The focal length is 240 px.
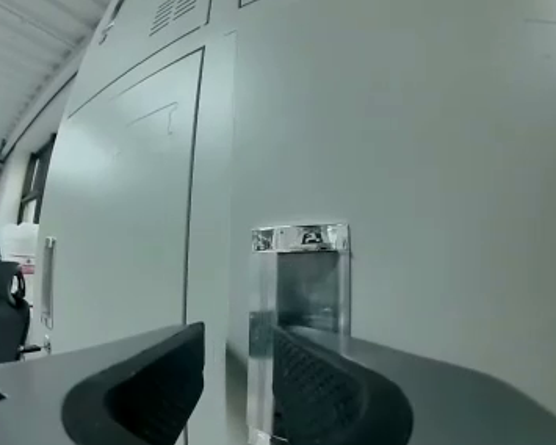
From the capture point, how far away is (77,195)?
19.1 cm

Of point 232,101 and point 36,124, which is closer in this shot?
point 232,101

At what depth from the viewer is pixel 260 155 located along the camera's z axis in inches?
4.72

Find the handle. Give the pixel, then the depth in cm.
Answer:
(303, 281), 10.3 cm

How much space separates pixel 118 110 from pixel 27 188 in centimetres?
397.3

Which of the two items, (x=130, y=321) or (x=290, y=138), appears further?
(x=130, y=321)

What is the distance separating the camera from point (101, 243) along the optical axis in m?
0.161

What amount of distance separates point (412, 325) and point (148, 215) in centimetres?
15.9

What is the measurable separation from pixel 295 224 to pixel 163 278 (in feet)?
0.286

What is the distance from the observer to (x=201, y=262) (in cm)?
12.4

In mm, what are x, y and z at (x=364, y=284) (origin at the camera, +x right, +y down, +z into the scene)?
(35, 25, 95)

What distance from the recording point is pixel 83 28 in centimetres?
115.1

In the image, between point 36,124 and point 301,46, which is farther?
point 36,124

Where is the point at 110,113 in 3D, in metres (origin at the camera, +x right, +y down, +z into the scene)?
(-0.167, -0.112, 0.190)

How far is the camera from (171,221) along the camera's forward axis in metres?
0.136

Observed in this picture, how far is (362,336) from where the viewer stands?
0.300 feet

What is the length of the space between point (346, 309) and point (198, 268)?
0.078 m

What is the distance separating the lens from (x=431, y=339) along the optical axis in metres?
0.082
